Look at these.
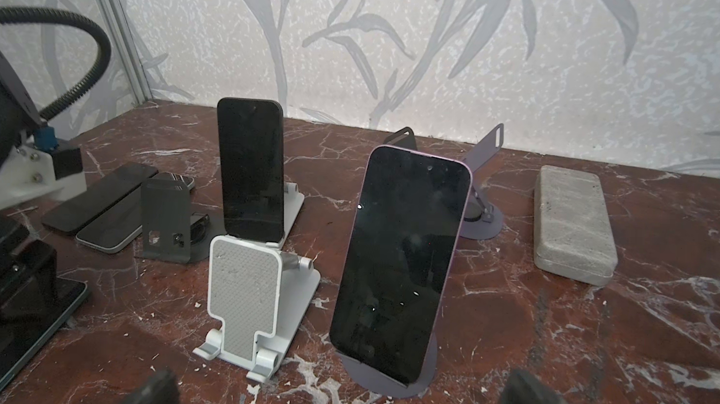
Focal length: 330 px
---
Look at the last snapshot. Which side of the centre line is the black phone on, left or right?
left
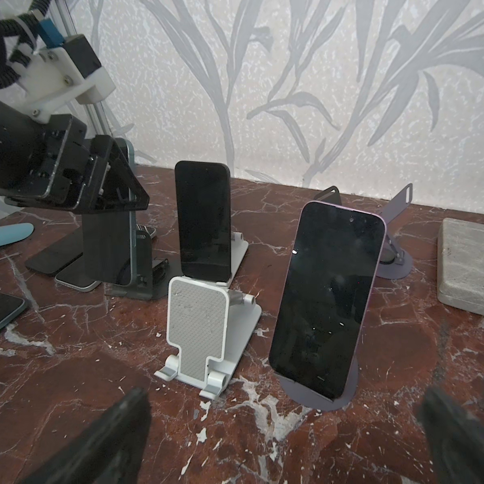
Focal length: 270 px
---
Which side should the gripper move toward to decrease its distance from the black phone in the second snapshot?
right
